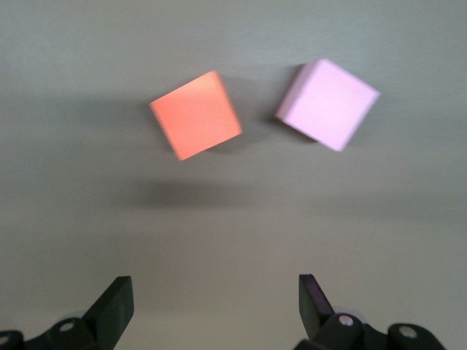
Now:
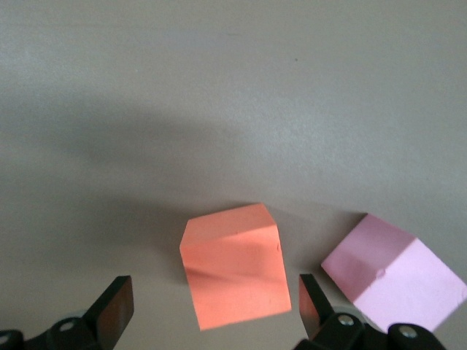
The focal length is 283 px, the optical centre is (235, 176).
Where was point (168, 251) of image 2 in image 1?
[160, 128]
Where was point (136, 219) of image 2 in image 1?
[130, 109]
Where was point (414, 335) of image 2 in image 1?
on the gripper
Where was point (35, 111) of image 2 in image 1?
[37, 43]
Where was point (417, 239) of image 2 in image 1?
[324, 58]
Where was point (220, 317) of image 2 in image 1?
[193, 148]
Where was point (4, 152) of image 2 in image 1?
[27, 79]
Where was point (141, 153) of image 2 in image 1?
[119, 56]
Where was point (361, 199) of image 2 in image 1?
[297, 52]
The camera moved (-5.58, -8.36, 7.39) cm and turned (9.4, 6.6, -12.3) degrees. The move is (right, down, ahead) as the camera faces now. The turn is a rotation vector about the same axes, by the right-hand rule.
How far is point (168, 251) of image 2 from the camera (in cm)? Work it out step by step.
In image 1: (160, 128)
Lens distortion: small
With the camera's turn undone = (160, 128) rotated by (-9.4, -6.6, 12.3) degrees = (133, 155)
Shift in y = 155 - 251 = -96 px
Pixels from centre = 155 - 176 = -21 px
Depth = (focal length * move down - pixels from centre * move ahead) / shift = (283 * (-8.36) - (-21) * 7.39) / (-96) = (-2365.88 - (-155.19)) / (-96) = -2210.69 / (-96) = 23.0 cm
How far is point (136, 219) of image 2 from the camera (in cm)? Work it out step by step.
In image 1: (130, 109)
Lens distortion: small
With the camera's turn undone = (130, 109) rotated by (-9.4, -6.6, 12.3) degrees = (108, 130)
Shift in y = 130 - 219 = -89 px
Pixels from centre = 130 - 176 = -46 px
Depth = (focal length * move down - pixels from centre * move ahead) / shift = (283 * (-8.36) - (-46) * 7.39) / (-89) = (-2365.88 - (-339.94)) / (-89) = -2025.94 / (-89) = 22.8 cm
